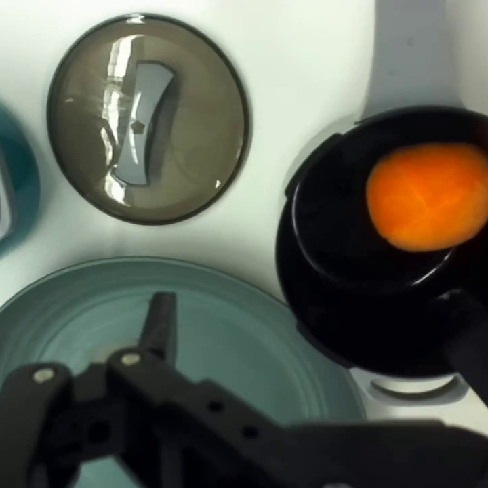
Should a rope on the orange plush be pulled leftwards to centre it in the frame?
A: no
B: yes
B
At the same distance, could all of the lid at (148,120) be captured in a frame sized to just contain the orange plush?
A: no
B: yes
A
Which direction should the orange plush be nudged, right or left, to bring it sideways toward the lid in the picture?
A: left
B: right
A
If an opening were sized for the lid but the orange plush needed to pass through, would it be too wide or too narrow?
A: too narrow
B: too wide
B
